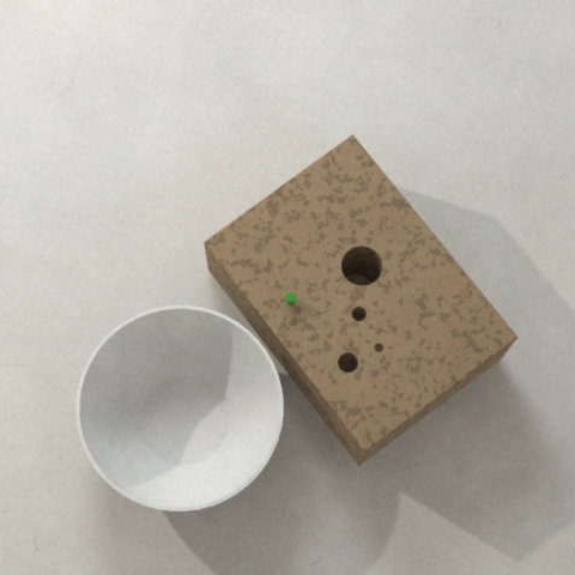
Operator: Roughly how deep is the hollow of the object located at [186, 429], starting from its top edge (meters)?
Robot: 0.046
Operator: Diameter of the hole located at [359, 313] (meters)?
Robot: 0.007
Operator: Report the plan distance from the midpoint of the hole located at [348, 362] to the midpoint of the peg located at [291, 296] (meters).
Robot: 0.042
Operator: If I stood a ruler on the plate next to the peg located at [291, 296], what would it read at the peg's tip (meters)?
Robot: 0.010
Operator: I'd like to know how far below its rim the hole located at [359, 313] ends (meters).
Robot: 0.012
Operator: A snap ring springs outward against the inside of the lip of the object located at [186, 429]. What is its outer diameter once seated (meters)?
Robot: 0.102
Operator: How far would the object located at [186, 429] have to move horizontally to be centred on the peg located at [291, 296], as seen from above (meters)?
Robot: 0.077
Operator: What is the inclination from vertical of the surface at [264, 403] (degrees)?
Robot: 31
